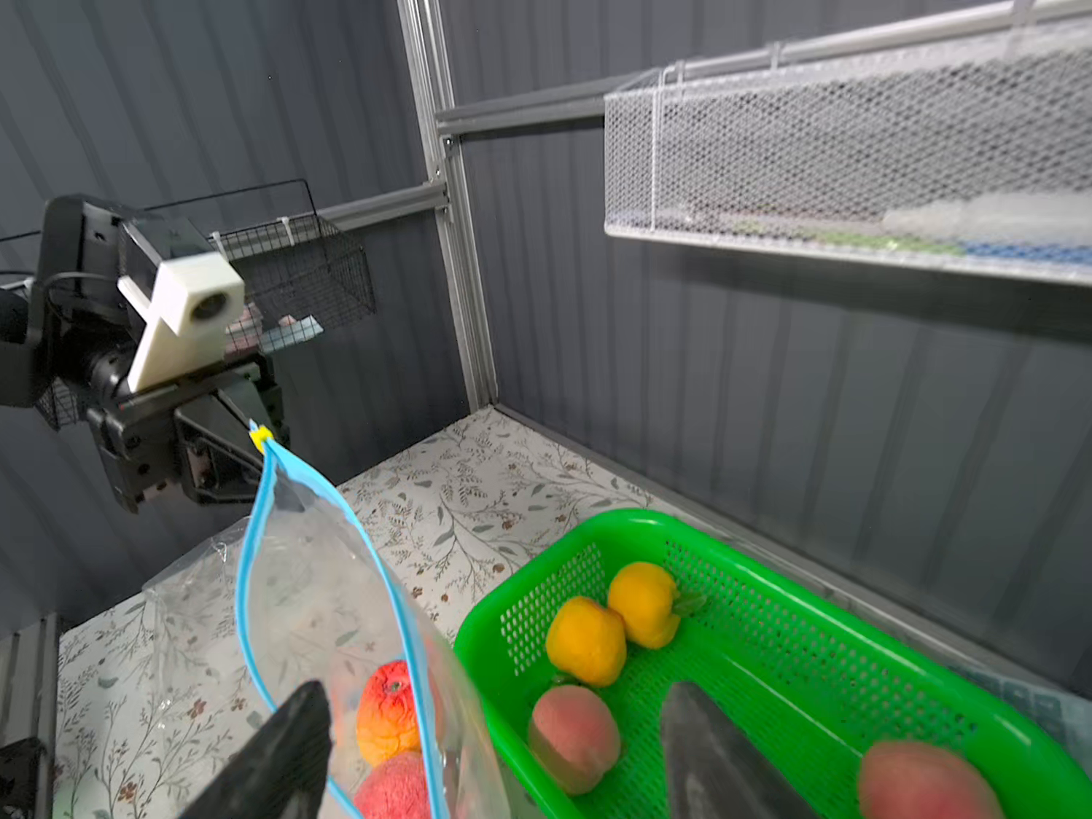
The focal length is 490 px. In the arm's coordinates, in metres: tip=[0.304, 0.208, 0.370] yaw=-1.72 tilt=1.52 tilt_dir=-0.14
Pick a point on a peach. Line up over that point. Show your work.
Peach: at (929, 806)
Where the gripper would land: below the picture
Offset right in the picture ≈ 0.235 m
Offset up in the picture ≈ 0.104 m
Picture right, in the arm's axes = (cos(yaw), sin(yaw)) = (cos(-1.72), sin(-1.72)) = (-0.149, -0.989)
Picture up, in the arm's axes = (-sin(yaw), cos(yaw)) = (0.989, -0.149)
Move = offset right × picture right + offset up × picture up = 0.235 × (-0.149, -0.989) + 0.104 × (0.989, -0.149) = (0.068, -0.248) m
Goal = tip + move = (0.304, 0.208) + (0.068, -0.248) = (0.372, -0.040) m
Length of the move = √(0.068² + (-0.248)²) = 0.257 m
Already lined up (within 0.02 m)? 0.257 ≥ 0.02, so no
